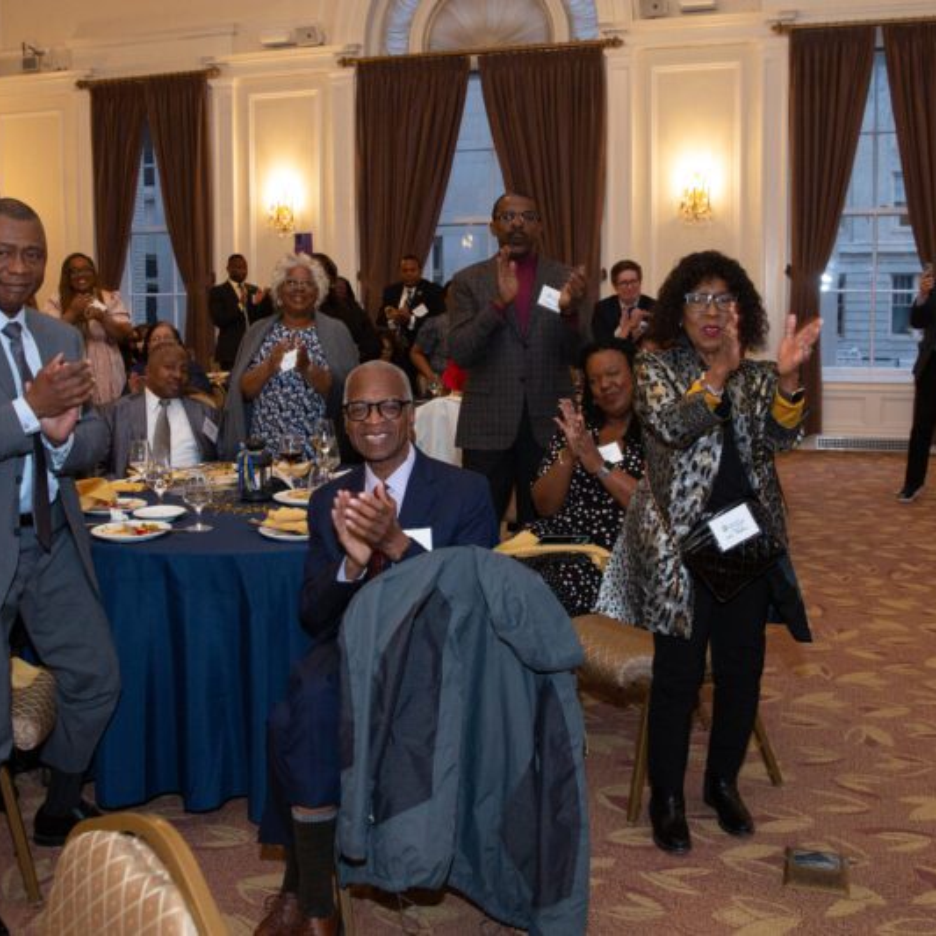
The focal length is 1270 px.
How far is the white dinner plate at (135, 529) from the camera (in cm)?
360.5
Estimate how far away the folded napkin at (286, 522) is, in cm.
370.5
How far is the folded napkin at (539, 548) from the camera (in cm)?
390.6
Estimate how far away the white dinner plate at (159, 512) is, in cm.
390.1
